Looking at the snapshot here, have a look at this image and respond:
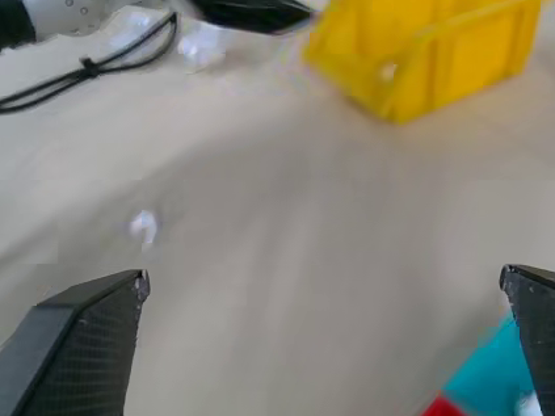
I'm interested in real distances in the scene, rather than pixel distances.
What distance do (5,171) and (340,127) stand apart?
296 millimetres

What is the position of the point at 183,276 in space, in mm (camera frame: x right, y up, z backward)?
(-62, -46, -344)

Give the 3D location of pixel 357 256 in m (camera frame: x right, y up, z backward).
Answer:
(0.053, -0.032, -0.336)

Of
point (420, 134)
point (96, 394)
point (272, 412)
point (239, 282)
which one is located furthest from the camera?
point (420, 134)

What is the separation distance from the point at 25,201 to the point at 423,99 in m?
0.33

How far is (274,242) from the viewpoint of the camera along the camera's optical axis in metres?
0.36

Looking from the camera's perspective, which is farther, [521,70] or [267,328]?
[521,70]

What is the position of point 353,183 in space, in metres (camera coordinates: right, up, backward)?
(0.058, 0.019, -0.392)

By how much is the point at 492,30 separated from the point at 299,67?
0.19 m

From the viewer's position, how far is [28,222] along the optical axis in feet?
1.35

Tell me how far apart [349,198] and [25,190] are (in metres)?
0.27

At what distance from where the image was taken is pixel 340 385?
269mm

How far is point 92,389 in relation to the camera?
7.5 centimetres

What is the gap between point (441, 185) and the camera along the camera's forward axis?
37.7cm

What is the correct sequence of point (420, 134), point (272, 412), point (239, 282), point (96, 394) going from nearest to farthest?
point (96, 394) → point (272, 412) → point (239, 282) → point (420, 134)

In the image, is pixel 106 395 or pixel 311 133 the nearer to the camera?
pixel 106 395

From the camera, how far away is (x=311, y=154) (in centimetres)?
42.6

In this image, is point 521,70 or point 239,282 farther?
point 521,70

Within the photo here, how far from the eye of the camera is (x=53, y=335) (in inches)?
2.73

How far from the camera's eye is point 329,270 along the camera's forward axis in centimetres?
33.0

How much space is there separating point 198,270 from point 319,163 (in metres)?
0.14

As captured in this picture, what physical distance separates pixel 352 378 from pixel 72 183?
292mm

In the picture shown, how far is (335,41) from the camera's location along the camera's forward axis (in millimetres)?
474
